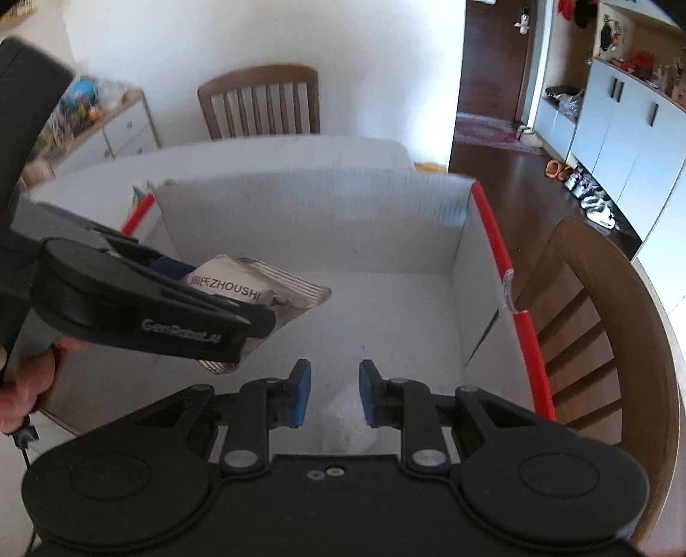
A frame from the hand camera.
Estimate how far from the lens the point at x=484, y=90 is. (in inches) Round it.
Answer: 86 inches.
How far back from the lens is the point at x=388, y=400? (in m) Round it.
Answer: 0.10 meters.
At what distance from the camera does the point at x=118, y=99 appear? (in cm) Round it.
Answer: 91 centimeters.
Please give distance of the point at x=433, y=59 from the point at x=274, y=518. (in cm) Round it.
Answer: 127 centimeters.
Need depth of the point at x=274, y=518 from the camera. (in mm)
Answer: 41 millimeters.
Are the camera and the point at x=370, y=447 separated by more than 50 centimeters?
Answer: No.
